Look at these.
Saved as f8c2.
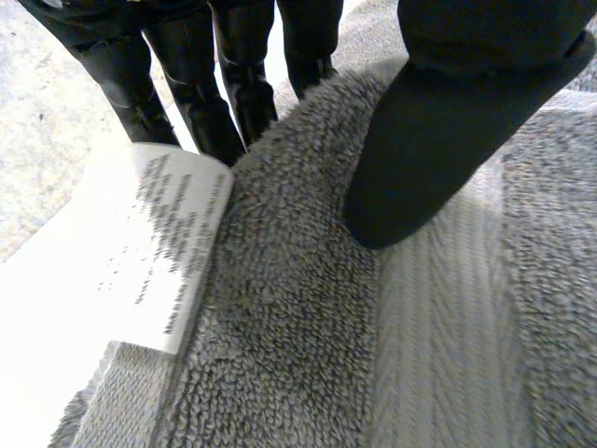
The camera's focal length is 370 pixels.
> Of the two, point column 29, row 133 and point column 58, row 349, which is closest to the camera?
Point column 58, row 349.
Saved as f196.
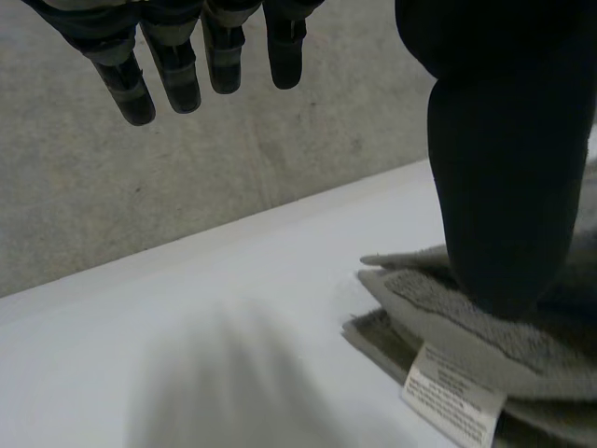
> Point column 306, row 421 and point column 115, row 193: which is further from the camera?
Point column 115, row 193.
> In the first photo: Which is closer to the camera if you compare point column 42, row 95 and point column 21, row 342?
Point column 21, row 342.
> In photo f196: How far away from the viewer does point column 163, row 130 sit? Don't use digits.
Sixty centimetres.
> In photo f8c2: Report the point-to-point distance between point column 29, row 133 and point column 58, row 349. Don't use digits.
Thirty-three centimetres.
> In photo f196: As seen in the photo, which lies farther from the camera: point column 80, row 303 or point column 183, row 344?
Point column 80, row 303.
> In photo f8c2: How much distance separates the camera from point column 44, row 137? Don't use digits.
Forty-nine centimetres.
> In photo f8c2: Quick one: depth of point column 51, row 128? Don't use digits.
Forty-nine centimetres.
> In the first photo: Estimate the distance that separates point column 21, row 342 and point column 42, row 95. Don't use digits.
Thirty-two centimetres.
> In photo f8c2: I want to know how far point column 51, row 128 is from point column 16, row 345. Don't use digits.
Thirty centimetres.
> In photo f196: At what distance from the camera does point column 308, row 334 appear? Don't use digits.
Twenty-seven centimetres.
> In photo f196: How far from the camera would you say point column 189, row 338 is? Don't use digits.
Thirty-one centimetres.
